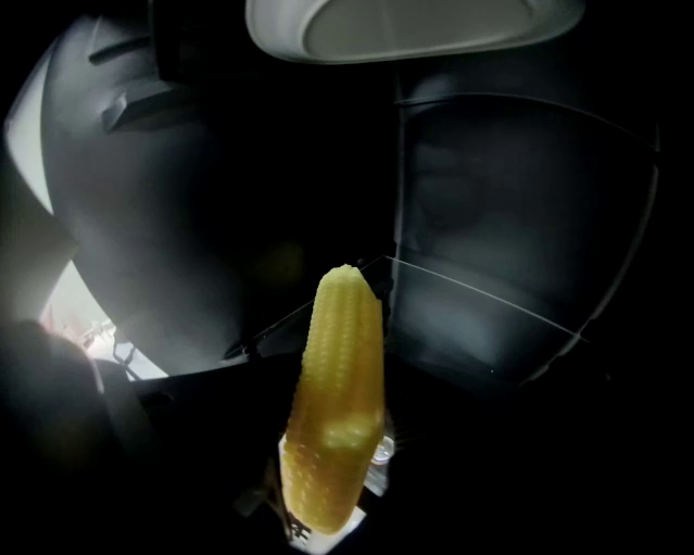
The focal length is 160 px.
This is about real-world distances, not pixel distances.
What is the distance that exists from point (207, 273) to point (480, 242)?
26.6 centimetres

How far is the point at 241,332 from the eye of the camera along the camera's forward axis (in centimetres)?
13.9

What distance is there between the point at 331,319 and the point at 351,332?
14mm

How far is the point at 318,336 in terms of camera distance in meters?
0.091

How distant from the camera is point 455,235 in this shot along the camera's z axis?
0.573 ft

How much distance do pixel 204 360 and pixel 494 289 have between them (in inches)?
12.92

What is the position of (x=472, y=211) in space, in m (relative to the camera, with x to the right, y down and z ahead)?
(0.141, -0.074, 0.149)

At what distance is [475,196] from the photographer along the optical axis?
140 millimetres

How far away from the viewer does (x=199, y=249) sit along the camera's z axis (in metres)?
0.087

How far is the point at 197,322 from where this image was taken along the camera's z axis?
0.334ft

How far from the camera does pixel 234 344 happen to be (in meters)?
0.133

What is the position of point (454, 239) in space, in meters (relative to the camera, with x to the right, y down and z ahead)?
(0.132, -0.047, 0.178)

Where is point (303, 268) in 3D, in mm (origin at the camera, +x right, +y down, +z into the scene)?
(-42, -8, 157)

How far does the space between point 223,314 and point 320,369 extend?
0.098 metres

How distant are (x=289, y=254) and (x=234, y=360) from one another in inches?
4.73

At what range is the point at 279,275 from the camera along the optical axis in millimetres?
141

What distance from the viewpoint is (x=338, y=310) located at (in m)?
0.100
